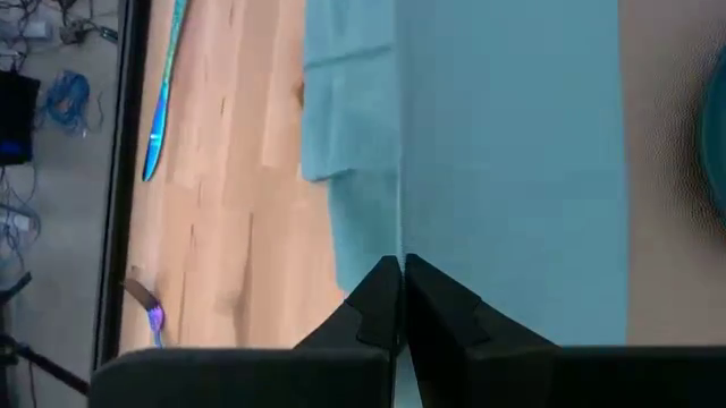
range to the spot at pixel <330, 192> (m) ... 0.320
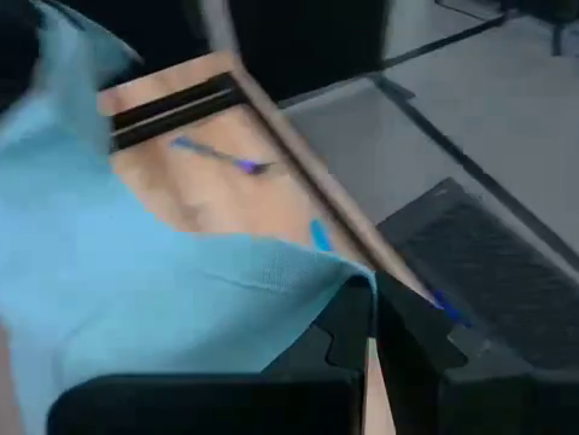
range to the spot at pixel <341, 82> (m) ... 2.097
